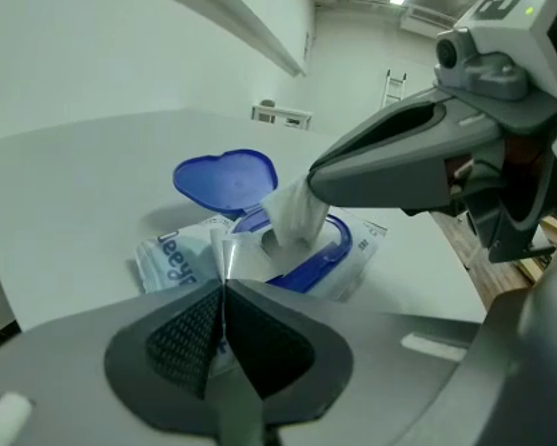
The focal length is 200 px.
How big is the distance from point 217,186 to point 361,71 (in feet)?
15.36

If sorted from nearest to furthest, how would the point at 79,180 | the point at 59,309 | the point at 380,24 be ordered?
1. the point at 59,309
2. the point at 79,180
3. the point at 380,24

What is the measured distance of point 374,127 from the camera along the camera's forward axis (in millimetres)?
128

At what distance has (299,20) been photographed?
1.96m

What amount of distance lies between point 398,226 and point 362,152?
0.710 feet

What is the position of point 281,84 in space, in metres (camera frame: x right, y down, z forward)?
(0.130, -1.896, 2.433)

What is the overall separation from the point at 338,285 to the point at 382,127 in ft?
0.37

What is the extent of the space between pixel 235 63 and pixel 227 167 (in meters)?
1.58

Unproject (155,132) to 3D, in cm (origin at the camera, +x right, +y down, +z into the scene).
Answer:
(-30.4, -22.4, 40.8)

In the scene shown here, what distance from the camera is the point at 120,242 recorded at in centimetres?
13.5

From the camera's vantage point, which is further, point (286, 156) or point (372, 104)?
point (372, 104)

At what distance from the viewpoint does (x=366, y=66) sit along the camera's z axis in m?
3.29

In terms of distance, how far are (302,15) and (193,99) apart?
2603 millimetres

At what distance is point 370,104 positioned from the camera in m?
3.66

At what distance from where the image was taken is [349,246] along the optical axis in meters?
0.17

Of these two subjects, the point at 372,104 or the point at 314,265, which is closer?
the point at 314,265

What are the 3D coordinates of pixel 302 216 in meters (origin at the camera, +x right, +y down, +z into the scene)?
(0.016, -0.004, 0.138)

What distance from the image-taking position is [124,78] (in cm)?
48.7

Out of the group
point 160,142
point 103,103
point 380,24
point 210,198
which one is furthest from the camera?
point 380,24

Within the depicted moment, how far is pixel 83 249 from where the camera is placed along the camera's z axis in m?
0.11

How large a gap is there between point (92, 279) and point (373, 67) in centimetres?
488.0

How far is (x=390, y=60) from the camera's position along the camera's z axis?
316.5 cm

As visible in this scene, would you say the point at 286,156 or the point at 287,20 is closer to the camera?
the point at 286,156
